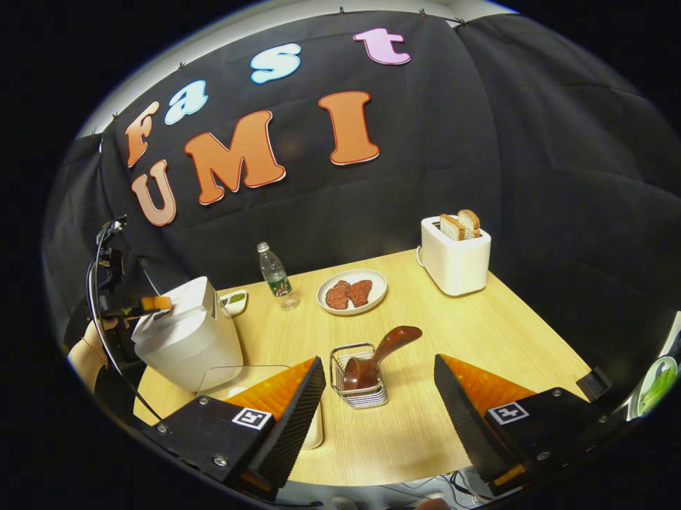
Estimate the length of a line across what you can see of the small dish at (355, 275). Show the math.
Real span ≈ 20.2 cm
Edge pixels: (317, 300), (386, 283)
Span in pixels = sqrt((386 - 317)^2 + (300 - 283)^2) = 71 px
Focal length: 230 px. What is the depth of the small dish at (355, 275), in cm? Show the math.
Distance = focal length * real span / span in pixels = 230 * 20.2 / 71 = 65.4 cm
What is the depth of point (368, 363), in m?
0.301
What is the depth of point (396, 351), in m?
0.407
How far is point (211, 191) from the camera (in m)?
0.617
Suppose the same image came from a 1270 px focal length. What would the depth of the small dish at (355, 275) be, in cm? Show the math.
Distance = focal length * real span / span in pixels = 1270 * 20.2 / 71 = 361.3 cm
